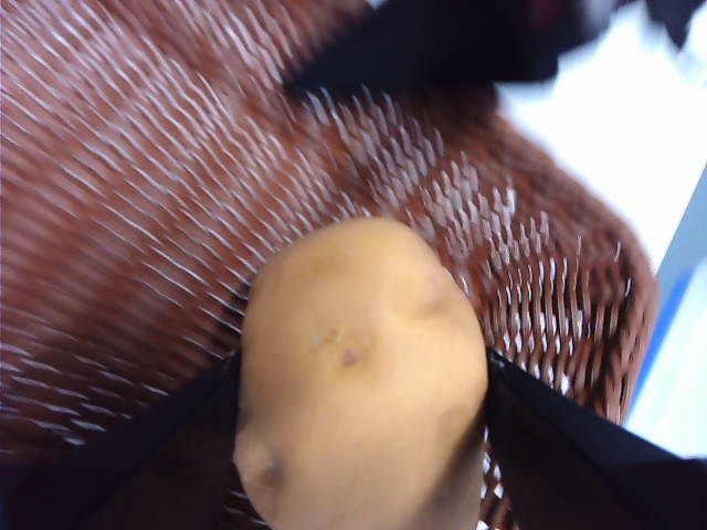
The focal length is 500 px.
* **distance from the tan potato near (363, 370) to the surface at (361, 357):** 0.1 in
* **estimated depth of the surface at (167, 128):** 7.5 in
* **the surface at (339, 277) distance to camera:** 4.4 in
